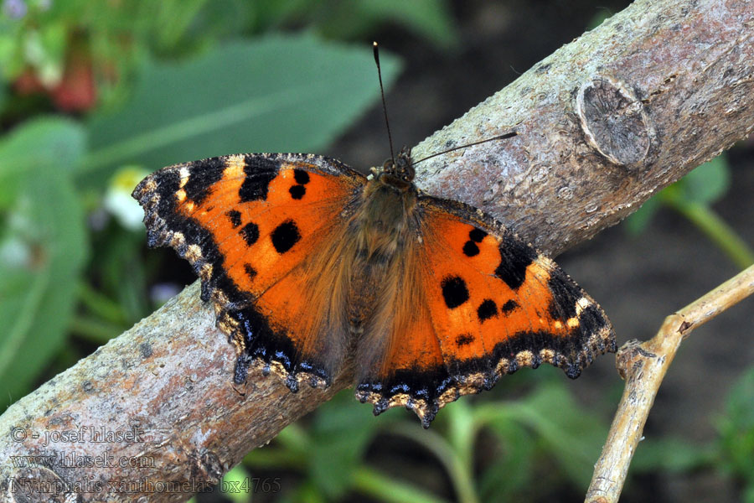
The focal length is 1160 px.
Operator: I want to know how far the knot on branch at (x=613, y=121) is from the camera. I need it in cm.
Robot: approx. 11.6 cm
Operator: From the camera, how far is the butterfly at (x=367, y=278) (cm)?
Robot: approx. 13.5 cm
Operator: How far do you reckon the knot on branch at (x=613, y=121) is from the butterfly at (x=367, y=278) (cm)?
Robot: approx. 3.5 cm
